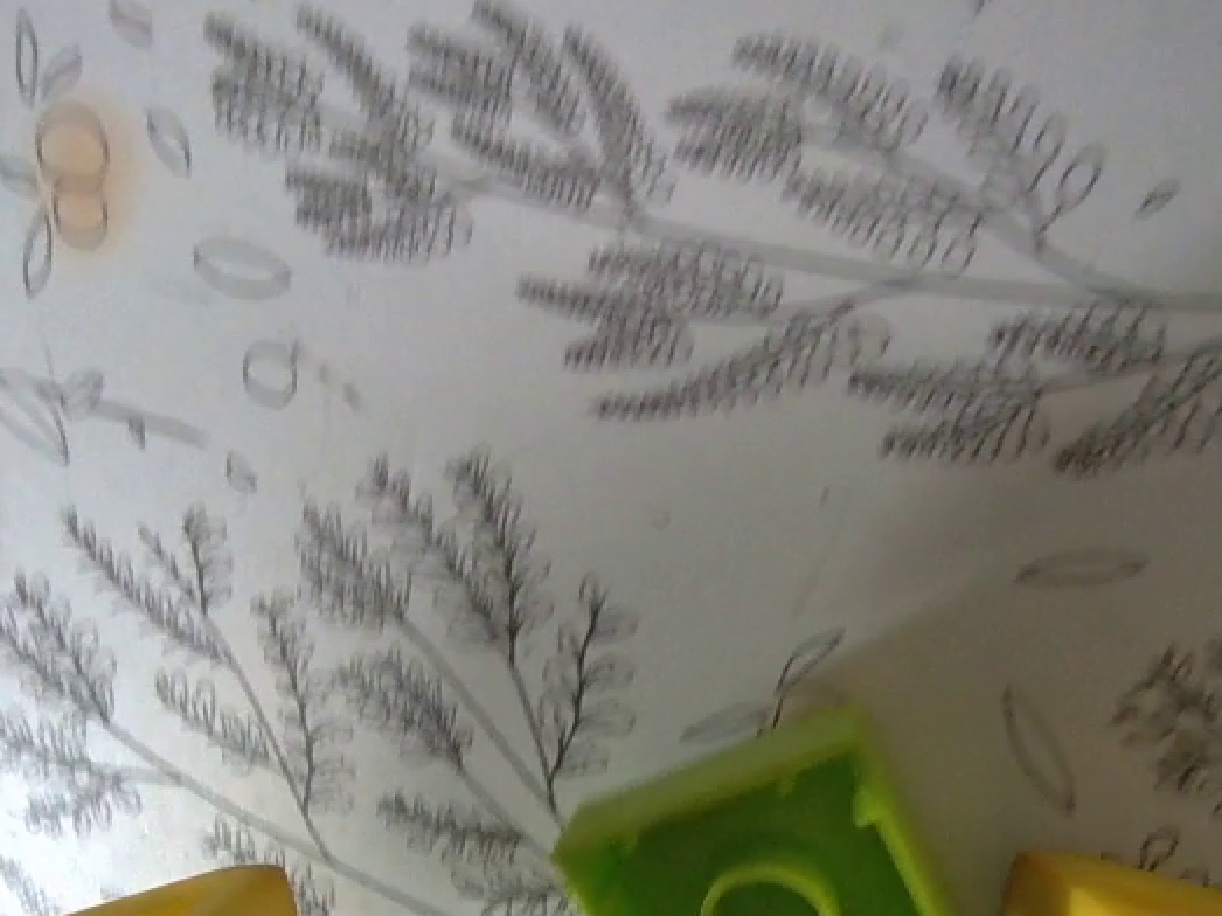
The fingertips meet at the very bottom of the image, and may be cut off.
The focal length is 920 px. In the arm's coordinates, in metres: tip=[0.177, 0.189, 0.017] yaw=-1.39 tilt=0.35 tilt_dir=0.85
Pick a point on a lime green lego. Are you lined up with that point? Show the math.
Lime green lego: pixel (760, 898)
Where the gripper would land: (651, 907)
Gap right in the picture ≈ 0.011 m
Gap up in the picture ≈ 0.002 m
Picture right, in the arm's axes = (cos(yaw), sin(yaw)) = (cos(-1.39), sin(-1.39)) = (0.180, -0.984)
Picture up, in the arm's axes = (-sin(yaw), cos(yaw)) = (0.984, 0.180)
Move = gap right × picture right + gap up × picture up = 0.011 × (0.180, -0.984) + 0.002 × (0.984, 0.180) = (0.004, -0.010) m
Target = tip + move = (0.177, 0.189) + (0.004, -0.010) = (0.181, 0.179) m
Distance to move = √(0.004² + (-0.010)²) = 0.011 m
Lined up (within 0.02 m)? 0.011 < 0.02, so yes
